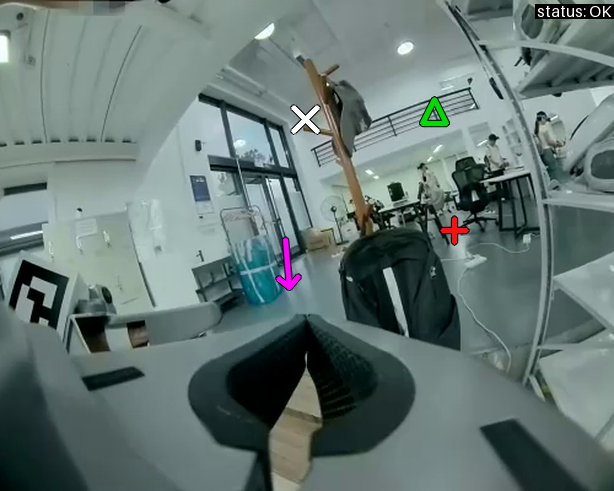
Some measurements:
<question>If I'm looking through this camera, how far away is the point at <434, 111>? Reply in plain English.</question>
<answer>The camera is separated from the point at <434, 111> by 4.01 m.</answer>
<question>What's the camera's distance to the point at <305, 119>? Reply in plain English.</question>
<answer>The camera's distance to the point at <305, 119> comes out to 5.90 m.</answer>
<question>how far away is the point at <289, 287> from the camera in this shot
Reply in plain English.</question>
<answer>The scene depth at the point at <289, 287> is 2.92 m.</answer>
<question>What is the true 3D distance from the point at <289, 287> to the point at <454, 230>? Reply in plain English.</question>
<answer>The straight-line distance between the point at <289, 287> and the point at <454, 230> is 2.95 m.</answer>
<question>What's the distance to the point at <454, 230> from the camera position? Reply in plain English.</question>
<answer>From where the picture was taken, the point at <454, 230> is about 2.68 m away.</answer>
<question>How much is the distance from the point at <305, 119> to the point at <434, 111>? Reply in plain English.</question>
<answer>The point at <305, 119> and the point at <434, 111> sit about 4.37 m from each other.</answer>
